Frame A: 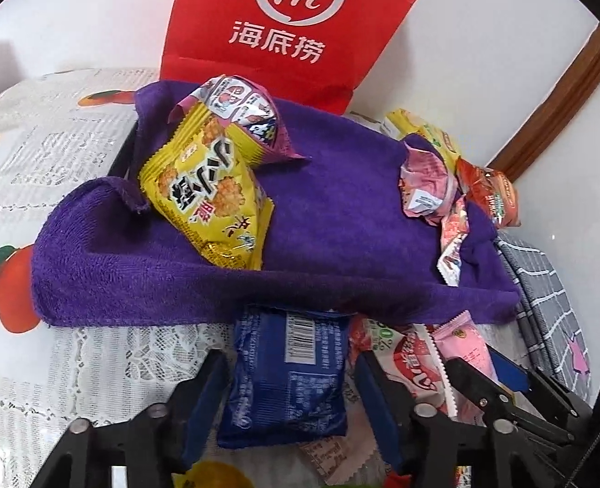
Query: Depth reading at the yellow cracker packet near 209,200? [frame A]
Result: 12.3 centimeters
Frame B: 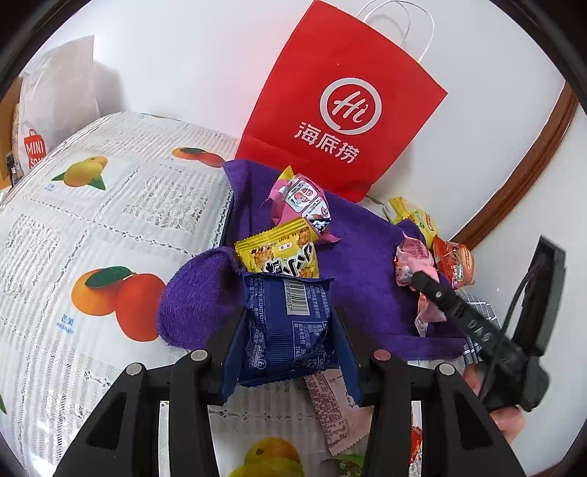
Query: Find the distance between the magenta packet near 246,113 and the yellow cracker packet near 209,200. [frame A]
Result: 7.5 centimeters
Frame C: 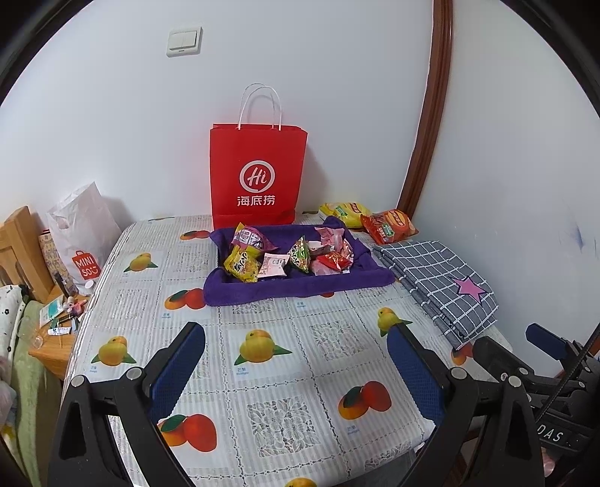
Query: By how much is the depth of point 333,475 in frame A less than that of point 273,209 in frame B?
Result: 10.0 centimeters
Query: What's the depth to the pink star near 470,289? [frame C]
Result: 45.6 centimeters
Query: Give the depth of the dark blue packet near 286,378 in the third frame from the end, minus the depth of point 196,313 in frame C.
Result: -26.7 centimeters
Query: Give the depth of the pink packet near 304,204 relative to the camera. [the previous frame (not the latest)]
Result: 20.5 centimeters
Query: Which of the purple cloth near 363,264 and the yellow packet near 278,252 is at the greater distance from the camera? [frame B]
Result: the purple cloth
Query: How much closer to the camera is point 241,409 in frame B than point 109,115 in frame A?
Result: 8.5 centimeters
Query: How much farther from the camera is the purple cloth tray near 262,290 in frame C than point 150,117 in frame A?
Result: 23.6 centimeters
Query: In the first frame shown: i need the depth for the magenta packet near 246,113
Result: 16.3 centimeters
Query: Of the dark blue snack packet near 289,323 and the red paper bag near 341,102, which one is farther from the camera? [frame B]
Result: the red paper bag
